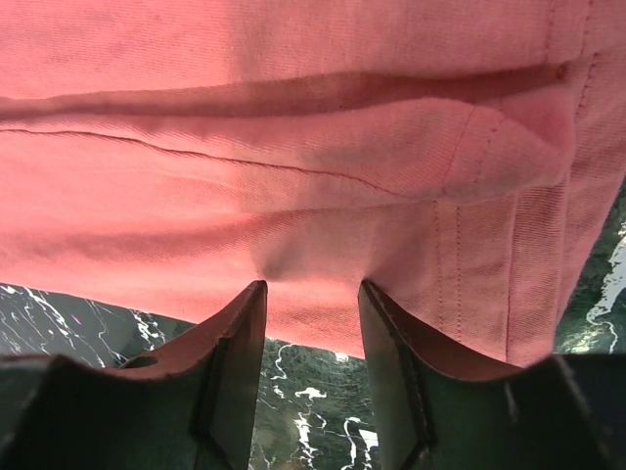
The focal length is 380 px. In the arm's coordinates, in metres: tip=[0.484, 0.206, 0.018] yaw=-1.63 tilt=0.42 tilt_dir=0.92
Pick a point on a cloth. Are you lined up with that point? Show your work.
Cloth: at (426, 149)
Spot straight below the gripper: (315, 282)
Offset right in the picture: about 0.034 m
Offset up in the picture: about 0.063 m
Picture right, in the arm's axes = (cos(yaw), sin(yaw)) = (cos(-1.63), sin(-1.63)) = (-0.059, -0.998)
Picture up, in the arm's axes = (-sin(yaw), cos(yaw)) = (0.998, -0.059)
Move = offset right * picture right + offset up * picture up = 0.034 * (-0.059, -0.998) + 0.063 * (0.998, -0.059) = (0.061, -0.038) m
Target = tip + move = (0.484, 0.206) + (0.061, -0.038) = (0.545, 0.168) m
Length of the move = sqrt(0.061^2 + (-0.038)^2) = 0.072 m
Lined up (within 0.02 m)? 0.072 >= 0.02, so no
